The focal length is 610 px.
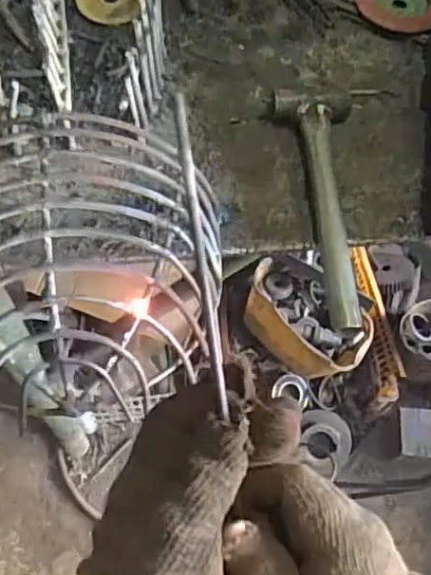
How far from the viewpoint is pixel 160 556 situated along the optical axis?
0.816 ft

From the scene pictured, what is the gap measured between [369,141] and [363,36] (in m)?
0.141

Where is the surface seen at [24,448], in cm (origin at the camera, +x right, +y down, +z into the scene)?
(-40.2, 33.8, 127.0)

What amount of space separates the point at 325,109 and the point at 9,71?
0.297 metres

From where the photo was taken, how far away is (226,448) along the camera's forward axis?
0.907 ft

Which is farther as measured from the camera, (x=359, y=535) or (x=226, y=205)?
(x=226, y=205)

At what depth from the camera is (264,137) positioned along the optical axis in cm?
56.5

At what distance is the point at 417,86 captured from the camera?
60.1cm

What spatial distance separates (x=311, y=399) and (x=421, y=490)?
292mm

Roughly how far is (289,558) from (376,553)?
0.041 m

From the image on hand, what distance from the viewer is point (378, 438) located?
1.297 m

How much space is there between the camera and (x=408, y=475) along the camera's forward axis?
1.267 metres

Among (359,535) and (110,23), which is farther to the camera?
(110,23)

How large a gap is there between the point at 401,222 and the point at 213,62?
0.812 ft

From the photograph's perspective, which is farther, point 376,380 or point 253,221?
point 376,380

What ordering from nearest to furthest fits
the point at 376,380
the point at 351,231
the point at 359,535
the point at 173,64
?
the point at 359,535
the point at 351,231
the point at 173,64
the point at 376,380

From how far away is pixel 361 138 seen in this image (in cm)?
56.0

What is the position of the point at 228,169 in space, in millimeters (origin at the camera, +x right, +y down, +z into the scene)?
(12, -106, 544)

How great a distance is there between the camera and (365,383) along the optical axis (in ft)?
4.266

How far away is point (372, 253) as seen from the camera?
1405 millimetres

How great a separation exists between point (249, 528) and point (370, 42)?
20.41 inches

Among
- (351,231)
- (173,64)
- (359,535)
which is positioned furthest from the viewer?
(173,64)

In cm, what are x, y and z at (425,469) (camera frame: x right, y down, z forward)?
(44.1, 38.1, 125.6)
